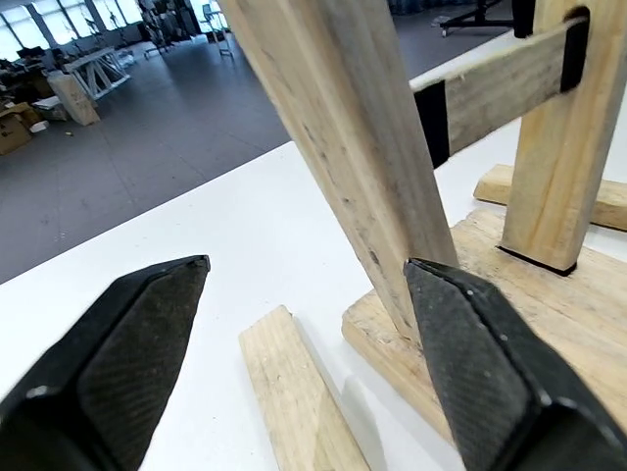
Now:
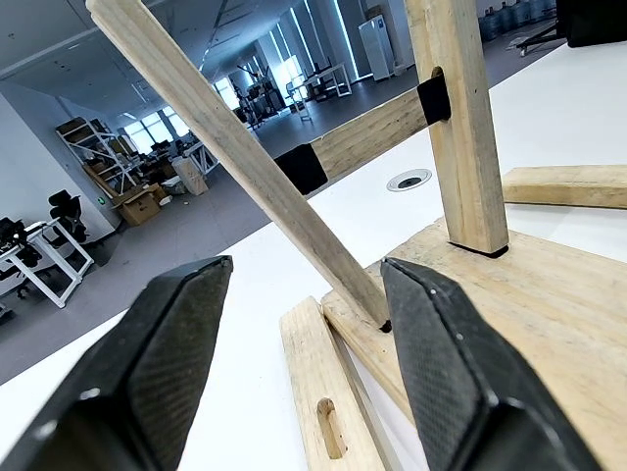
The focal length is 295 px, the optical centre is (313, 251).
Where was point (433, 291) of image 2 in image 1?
on the gripper
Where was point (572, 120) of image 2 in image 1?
hidden
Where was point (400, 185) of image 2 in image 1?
hidden
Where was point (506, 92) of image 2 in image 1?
hidden
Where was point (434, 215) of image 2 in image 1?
hidden
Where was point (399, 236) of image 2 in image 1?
hidden
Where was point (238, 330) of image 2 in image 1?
hidden
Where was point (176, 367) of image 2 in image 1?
on the gripper
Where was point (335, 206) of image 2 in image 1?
[289, 175]
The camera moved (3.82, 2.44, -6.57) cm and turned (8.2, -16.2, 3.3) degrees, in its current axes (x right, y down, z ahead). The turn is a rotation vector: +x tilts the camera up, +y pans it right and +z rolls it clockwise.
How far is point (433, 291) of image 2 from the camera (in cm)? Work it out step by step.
In image 1: it moves with the camera, so can't triangulate
Depth ≈ 6.7 cm
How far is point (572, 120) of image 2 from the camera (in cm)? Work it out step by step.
In image 1: hidden, so can't triangulate
Depth ≈ 35.3 cm
